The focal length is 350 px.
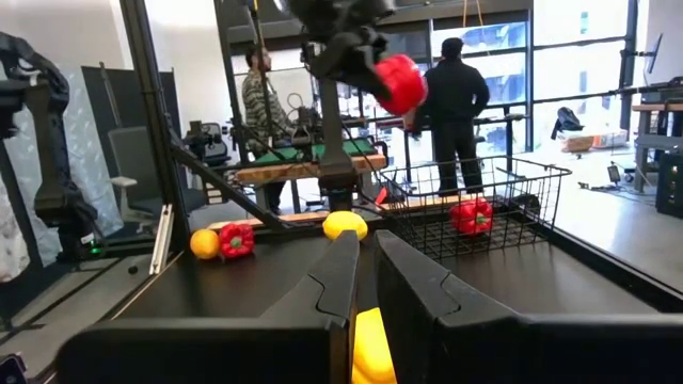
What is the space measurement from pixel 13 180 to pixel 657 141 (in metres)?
4.84

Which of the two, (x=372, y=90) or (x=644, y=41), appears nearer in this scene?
(x=372, y=90)

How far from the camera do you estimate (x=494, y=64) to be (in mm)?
3937

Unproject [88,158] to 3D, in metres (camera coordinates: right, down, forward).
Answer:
(-2.108, -0.282, 2.839)

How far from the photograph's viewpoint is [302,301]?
65mm

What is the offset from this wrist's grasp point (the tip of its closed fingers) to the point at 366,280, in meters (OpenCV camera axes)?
(0.024, 0.116, 0.428)

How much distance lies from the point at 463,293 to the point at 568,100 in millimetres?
4645

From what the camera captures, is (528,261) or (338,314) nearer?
(338,314)

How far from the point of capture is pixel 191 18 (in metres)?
3.41

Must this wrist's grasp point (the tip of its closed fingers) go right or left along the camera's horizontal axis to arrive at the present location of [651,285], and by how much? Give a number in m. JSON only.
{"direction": "right", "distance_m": 0.362}

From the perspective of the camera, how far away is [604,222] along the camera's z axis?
8.591ft

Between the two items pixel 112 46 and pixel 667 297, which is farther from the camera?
pixel 112 46

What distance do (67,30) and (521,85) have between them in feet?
14.60

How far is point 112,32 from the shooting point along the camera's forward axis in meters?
2.99

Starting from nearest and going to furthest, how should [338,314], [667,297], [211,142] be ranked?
1. [338,314]
2. [667,297]
3. [211,142]

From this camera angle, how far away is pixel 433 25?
3.84 meters

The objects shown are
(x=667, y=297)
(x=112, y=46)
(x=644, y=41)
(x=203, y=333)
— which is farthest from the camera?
(x=644, y=41)

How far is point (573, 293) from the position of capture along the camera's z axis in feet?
1.45

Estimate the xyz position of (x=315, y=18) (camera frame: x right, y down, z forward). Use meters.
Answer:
(-0.040, -0.241, 0.481)

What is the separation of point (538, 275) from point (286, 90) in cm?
287.3

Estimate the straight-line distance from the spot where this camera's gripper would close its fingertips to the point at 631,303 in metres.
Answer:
0.46

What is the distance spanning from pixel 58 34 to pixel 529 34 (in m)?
4.55

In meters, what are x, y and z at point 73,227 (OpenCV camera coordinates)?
(-0.606, 0.078, 0.771)

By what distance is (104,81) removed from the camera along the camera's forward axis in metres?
2.92

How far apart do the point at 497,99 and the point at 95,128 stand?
405.2cm

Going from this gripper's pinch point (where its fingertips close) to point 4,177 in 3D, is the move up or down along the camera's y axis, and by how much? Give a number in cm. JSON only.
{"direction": "up", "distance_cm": 11.6}

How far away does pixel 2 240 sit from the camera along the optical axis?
2.16 metres
